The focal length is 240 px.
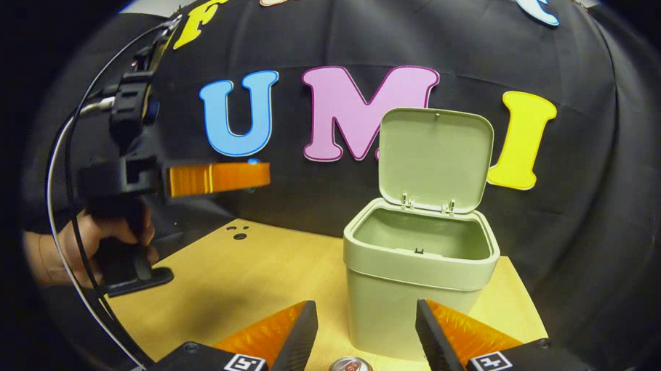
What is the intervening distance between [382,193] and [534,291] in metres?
0.758

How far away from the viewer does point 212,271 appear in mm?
587

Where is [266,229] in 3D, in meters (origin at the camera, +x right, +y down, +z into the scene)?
(-0.253, 0.190, 0.877)

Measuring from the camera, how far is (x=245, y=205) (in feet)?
2.825

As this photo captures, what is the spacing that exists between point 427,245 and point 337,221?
35.7cm

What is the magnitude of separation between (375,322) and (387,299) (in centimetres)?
6.7

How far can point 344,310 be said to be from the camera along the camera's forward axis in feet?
1.463

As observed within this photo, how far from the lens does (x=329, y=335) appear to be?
37.3cm

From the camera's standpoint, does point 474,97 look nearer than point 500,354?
No

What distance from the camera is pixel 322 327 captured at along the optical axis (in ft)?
1.295

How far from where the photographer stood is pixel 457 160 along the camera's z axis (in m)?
0.340

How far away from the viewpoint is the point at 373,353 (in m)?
0.308

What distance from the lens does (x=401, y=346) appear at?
0.876ft

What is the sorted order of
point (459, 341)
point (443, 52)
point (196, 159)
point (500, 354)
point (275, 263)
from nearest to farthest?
1. point (500, 354)
2. point (459, 341)
3. point (443, 52)
4. point (275, 263)
5. point (196, 159)

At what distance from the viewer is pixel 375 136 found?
56.7 cm

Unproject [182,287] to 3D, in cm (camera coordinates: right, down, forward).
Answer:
(-43.3, 30.3, 49.6)

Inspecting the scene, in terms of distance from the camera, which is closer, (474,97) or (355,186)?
(474,97)

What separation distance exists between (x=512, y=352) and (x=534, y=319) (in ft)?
1.766

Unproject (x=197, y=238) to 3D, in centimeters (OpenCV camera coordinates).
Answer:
(-63.5, 25.8, 94.2)

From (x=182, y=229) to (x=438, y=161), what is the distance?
3.511 feet

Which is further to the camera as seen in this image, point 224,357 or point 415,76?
point 415,76

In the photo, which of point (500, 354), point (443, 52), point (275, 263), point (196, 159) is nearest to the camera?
point (500, 354)

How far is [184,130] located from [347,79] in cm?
64.4
